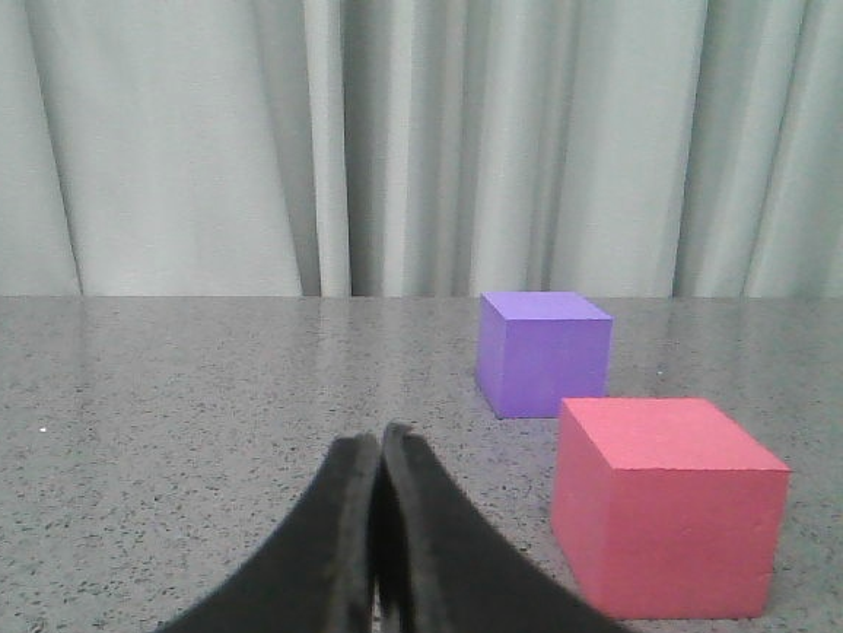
required jaw opening for the orange-pink block (inches): 3.4
